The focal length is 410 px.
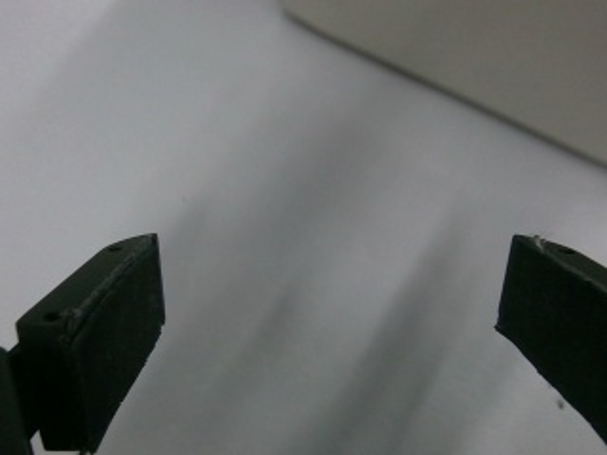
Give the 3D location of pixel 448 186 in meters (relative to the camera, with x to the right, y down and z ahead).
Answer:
(0.051, -0.014, 0.146)

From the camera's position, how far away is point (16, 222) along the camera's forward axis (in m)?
0.153

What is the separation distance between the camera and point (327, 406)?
13.0 centimetres

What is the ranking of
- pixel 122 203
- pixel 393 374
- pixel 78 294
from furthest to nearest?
1. pixel 122 203
2. pixel 393 374
3. pixel 78 294

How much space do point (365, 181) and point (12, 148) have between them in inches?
5.54

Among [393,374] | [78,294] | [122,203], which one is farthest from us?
[122,203]

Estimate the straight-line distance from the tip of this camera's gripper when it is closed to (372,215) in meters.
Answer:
0.037

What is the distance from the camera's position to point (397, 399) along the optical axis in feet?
0.424

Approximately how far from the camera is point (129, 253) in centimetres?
8.4

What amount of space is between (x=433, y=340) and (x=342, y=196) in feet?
0.187

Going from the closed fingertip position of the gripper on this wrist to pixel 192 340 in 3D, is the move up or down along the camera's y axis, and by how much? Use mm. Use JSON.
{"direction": "down", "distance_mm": 32}

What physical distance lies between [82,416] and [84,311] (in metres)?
0.017

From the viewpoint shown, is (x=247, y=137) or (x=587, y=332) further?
(x=247, y=137)

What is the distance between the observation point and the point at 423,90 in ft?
0.511

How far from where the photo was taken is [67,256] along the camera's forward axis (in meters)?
0.148

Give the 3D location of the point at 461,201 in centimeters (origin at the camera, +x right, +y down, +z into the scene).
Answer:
(5.5, -0.9, 14.4)

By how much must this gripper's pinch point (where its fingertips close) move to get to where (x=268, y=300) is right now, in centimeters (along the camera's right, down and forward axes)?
(-2.0, 1.8, 2.7)

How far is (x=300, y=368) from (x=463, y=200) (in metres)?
0.080

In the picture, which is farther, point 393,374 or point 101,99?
point 101,99

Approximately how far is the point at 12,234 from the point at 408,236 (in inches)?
5.78

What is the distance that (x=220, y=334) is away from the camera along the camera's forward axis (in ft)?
0.452

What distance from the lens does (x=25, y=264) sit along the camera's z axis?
5.85 inches

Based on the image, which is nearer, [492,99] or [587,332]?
[587,332]

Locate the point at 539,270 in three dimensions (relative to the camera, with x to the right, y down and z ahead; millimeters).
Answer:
(49, 9, 86)

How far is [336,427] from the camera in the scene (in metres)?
0.128

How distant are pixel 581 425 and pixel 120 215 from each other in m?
0.167

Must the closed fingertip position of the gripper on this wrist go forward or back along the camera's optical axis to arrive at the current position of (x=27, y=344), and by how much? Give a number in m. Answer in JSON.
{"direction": "back", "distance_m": 0.051}
